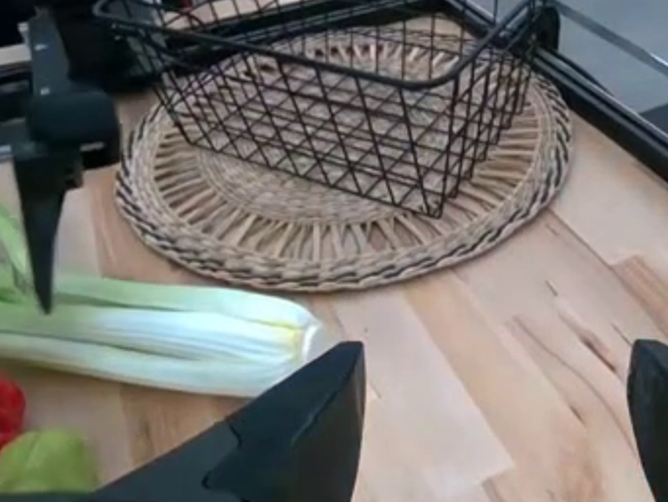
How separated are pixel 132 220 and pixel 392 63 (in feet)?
0.98

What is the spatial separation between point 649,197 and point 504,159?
11.6cm

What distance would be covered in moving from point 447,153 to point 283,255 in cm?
15.8

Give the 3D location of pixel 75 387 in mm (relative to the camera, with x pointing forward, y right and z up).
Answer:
(398, -147, -79)

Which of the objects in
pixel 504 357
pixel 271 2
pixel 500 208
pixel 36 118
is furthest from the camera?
pixel 271 2

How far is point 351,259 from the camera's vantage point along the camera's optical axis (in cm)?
43.9

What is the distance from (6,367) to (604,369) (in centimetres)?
35.6

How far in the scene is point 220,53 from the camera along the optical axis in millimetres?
686

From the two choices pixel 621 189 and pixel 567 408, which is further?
pixel 621 189

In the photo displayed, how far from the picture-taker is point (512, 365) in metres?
0.36

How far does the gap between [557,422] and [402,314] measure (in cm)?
11.9

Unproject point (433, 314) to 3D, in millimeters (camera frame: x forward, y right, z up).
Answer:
(397, 64, -40)

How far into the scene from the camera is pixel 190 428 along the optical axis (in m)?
0.36

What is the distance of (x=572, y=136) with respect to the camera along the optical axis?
518 millimetres

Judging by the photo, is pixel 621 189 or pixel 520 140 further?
pixel 520 140

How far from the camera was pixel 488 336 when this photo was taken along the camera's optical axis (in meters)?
0.38

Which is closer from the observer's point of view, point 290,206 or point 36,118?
point 36,118

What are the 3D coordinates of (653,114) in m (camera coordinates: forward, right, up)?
(2.015, 1.080, 0.465)

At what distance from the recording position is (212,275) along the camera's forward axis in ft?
1.48

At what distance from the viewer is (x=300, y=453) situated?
7.5cm

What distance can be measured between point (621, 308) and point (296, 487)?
0.35m

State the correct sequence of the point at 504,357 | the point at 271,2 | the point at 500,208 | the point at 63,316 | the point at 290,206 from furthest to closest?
the point at 271,2 > the point at 290,206 > the point at 500,208 > the point at 63,316 > the point at 504,357

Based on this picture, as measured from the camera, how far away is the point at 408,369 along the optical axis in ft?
1.21
